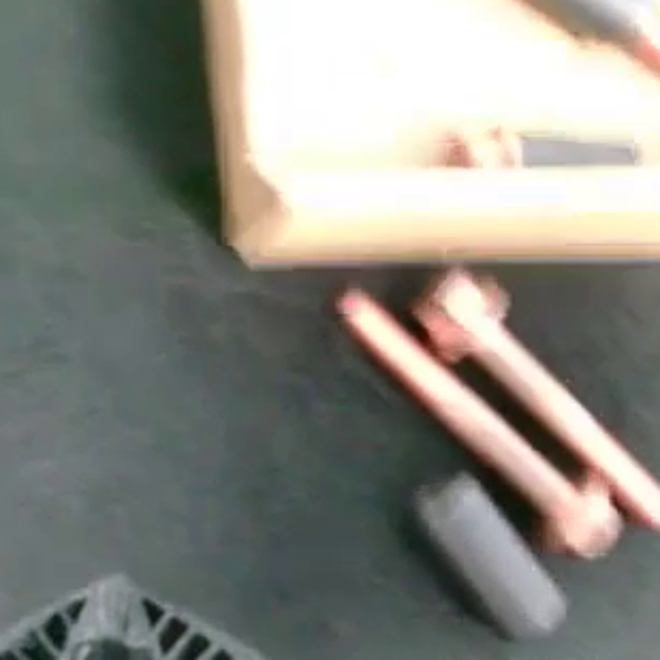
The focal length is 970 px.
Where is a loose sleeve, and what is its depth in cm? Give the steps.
Position in the image: (490, 552)
Opposite edges: (429, 483), (543, 635)
Span in pixels = √((543 − 429)² + (635 − 483)²) = 190 px
Real span ≈ 4.1 cm
Distance from the camera = focal length × real span / span in pixels = 970 × 4.1 / 190 = 20.9 cm
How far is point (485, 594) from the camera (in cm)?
20.8
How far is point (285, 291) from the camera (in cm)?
21.0
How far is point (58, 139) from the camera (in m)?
0.204
